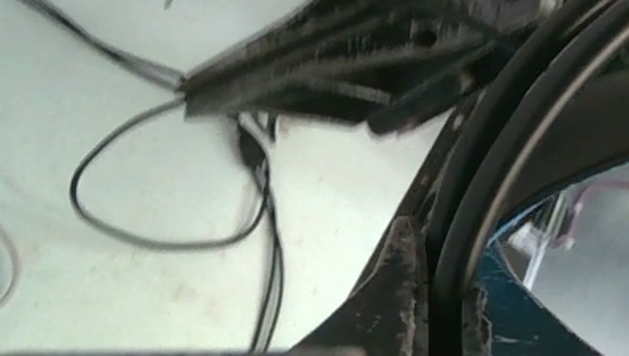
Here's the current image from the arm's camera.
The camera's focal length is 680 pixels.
Measured from the camera, the spot at pixel (323, 263) sits behind the spot at pixel (461, 175) by 44.4 centimetres.
In this photo, of the spot at pixel (291, 328) and the spot at pixel (605, 5), the one closer to the camera is the spot at pixel (605, 5).
The spot at pixel (42, 189) is at a depth of 47.8 centimetres.
Measured from the camera, the spot at pixel (43, 129) is 49.1 centimetres away.
distance from the spot at pixel (43, 129) to the spot at pixel (605, 5) is roughly 44.7 centimetres
From where the picture was taken, the spot at pixel (475, 11) is about 22.0 centimetres away.
